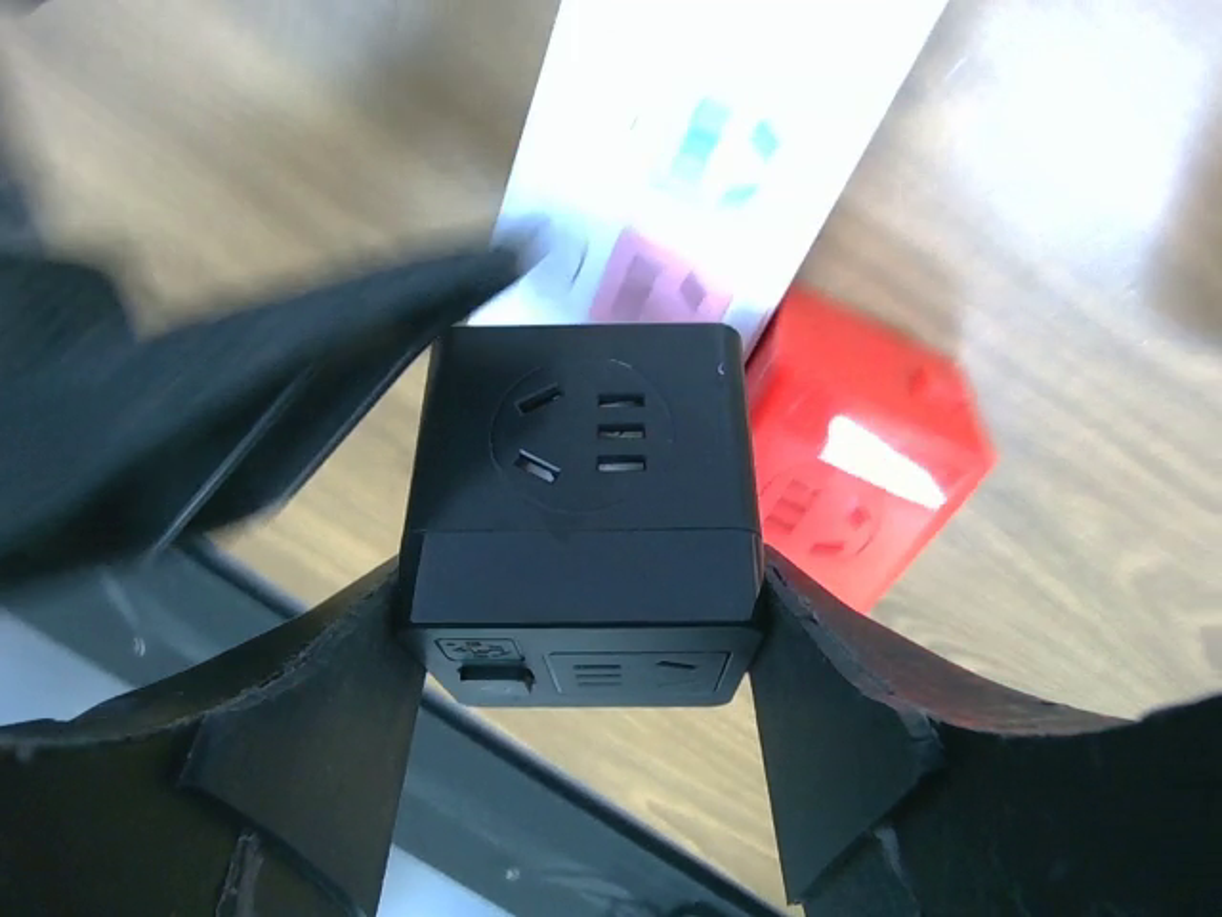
the black cube plug grip opening: 57 mm
the red cube adapter near 871,444 distance from the black cube plug near 583,554: 92 mm
which farther the black cube plug vs the red cube adapter: the red cube adapter
